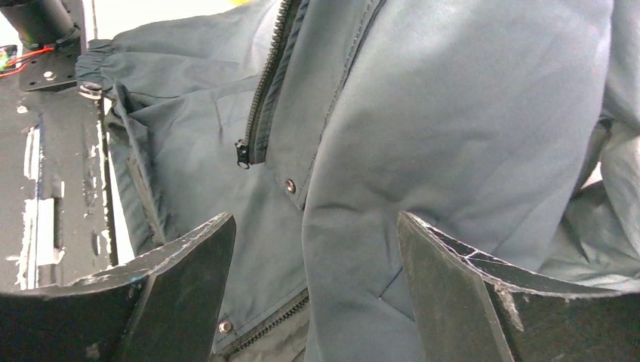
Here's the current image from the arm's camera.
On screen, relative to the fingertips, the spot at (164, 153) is higher.
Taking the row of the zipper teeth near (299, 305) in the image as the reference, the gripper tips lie above it.
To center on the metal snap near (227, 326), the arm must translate left.
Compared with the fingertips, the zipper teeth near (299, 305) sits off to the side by 1.5 cm left.
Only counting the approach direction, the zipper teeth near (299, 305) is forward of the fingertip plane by 1.1 cm.
